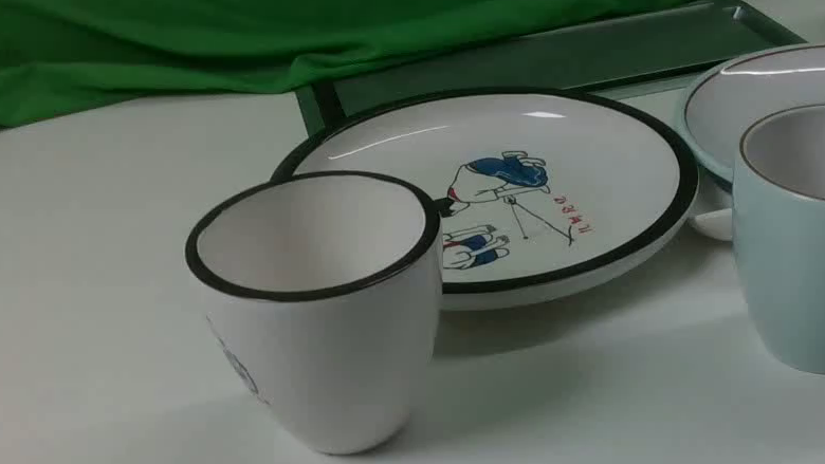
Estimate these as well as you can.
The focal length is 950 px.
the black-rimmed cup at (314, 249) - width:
6.7 cm.
